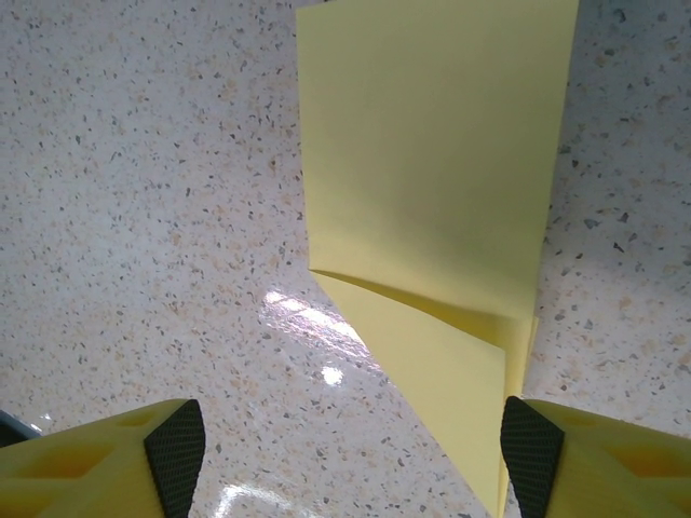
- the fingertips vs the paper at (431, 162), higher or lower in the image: Lower
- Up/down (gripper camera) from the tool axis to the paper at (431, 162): Up
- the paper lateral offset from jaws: Right: 3.0 cm
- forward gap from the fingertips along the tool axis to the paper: 9.0 cm
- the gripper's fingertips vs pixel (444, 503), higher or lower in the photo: Higher
